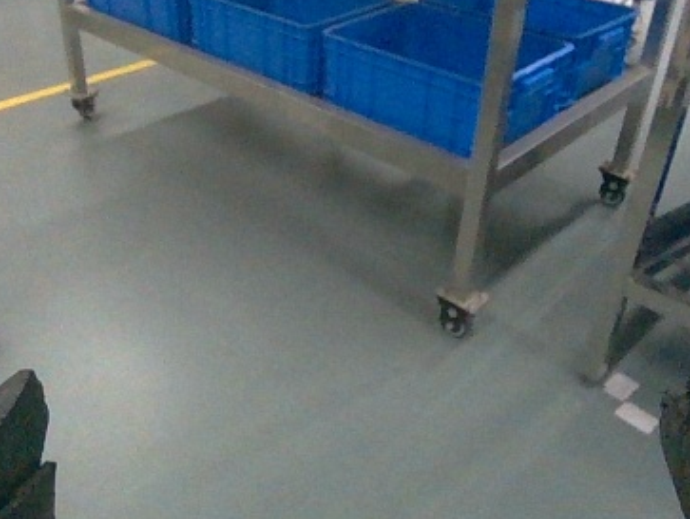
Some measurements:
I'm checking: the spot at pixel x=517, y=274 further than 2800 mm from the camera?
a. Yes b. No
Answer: b.
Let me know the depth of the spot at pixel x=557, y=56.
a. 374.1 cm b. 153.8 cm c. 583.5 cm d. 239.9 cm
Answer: b.
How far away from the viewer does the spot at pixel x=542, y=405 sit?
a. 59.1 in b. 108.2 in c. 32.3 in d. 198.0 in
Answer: a.
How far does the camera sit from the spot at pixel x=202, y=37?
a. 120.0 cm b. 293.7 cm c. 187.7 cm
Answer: c.
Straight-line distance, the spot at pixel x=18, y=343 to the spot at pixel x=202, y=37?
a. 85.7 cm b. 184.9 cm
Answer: a.
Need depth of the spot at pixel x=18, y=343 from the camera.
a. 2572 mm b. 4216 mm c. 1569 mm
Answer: c.
